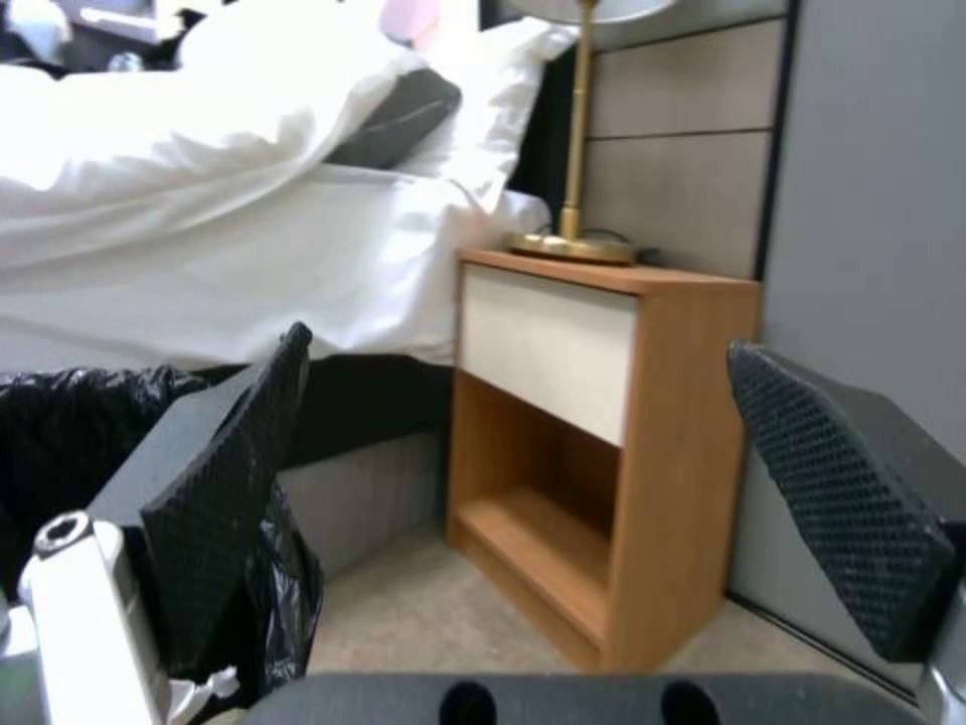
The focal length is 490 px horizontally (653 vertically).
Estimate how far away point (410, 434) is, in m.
0.896
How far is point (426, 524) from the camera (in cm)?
97.5
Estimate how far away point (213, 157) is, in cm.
53.2
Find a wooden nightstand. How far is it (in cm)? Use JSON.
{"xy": [595, 466], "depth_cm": 97.5}
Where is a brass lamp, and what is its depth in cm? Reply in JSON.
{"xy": [565, 245], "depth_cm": 72.7}
